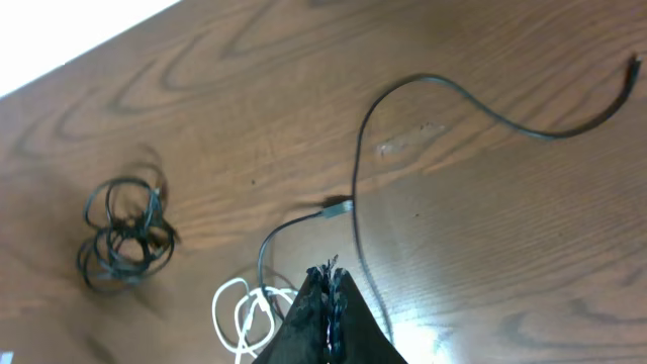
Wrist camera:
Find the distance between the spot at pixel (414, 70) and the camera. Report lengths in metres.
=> 0.393
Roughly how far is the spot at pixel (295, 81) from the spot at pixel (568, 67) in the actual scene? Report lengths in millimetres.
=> 312
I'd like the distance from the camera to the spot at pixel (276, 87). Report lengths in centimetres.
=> 43.2
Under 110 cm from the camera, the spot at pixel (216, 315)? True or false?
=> true
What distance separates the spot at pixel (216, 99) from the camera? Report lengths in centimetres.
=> 45.1
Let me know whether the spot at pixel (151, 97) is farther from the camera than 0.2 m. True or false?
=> true
